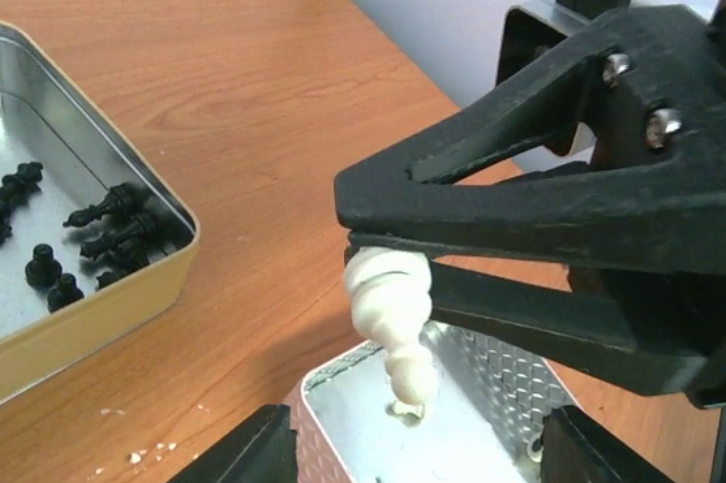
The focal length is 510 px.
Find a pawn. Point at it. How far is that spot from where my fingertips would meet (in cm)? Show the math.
Where the fingertips would meet: at (420, 440), depth ≈ 9.5 cm
Pawn: at (65, 292), depth ≈ 25.2 cm
Ahead = object depth - fingertip depth = 25.2 - 9.5 = 15.7 cm
Right of the fingertips ≈ -17.5 cm
Down from the fingertips ≈ -1.6 cm
Straight-line distance = sqrt(ahead^2 + right^2 + down^2) = sqrt(15.7^2 + (-17.5)^2 + (-1.6)^2) = 23.6 cm
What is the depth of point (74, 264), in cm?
27.8
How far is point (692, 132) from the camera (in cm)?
8.8
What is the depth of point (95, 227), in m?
0.297
